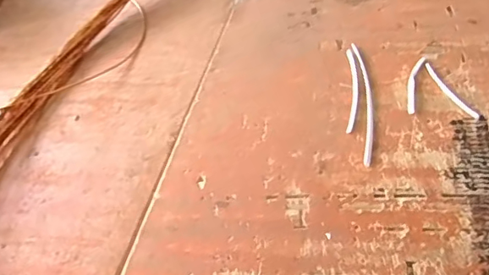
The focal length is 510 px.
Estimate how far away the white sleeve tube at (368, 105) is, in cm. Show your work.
Opposite edges: (357, 47), (369, 167)
True size ≈ 20.4 cm
Apparent size = sqrt((369 - 357)^2 + (167 - 47)^2) = 121 px
Distance = focal length * true size / apparent size = 510 * 20.4 / 121 = 86.0 cm
